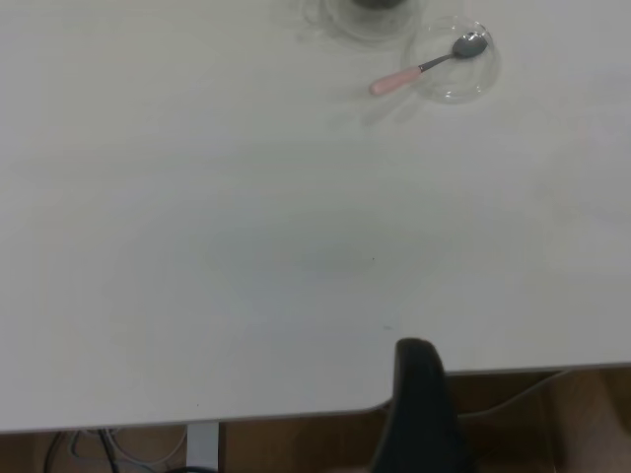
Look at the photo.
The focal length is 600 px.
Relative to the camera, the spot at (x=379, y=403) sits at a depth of 18.1 in.
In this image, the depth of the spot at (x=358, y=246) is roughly 19.9 in.
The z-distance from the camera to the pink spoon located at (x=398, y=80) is 22.1 in.
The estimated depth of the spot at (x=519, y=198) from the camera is 20.4 in.
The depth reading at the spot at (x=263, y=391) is 18.3 in.
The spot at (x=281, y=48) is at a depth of 22.9 in.
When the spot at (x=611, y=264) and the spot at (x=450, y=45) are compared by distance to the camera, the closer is the spot at (x=611, y=264).
